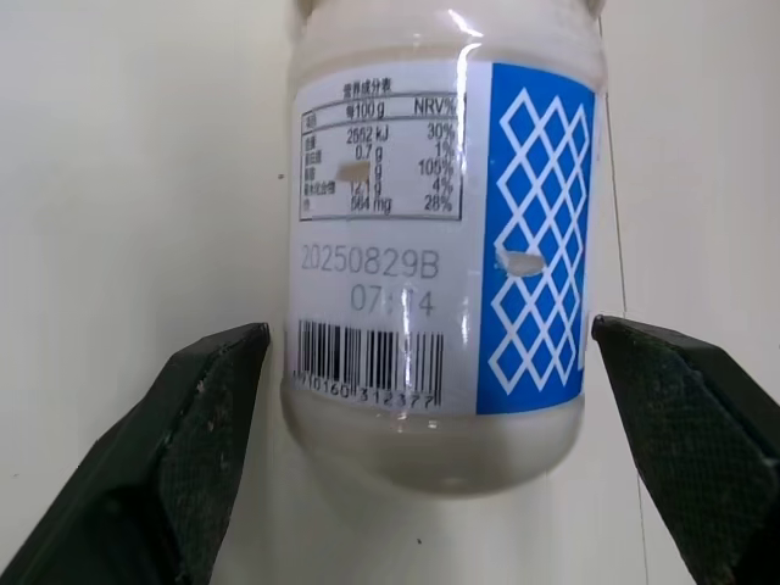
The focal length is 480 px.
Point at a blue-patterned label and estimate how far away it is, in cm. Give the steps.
Pixel: (542, 112)
Opposite edges: (528, 409), (544, 72)
Apparent size = √((544 - 528)² + (409 - 72)²) = 337 px
Real size ≈ 5.4 cm
Depth = focal length × real size / apparent size = 480 × 5.4 / 337 = 7.7 cm
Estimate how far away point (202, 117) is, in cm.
10.0
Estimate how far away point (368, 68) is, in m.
0.07
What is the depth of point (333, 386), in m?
0.08
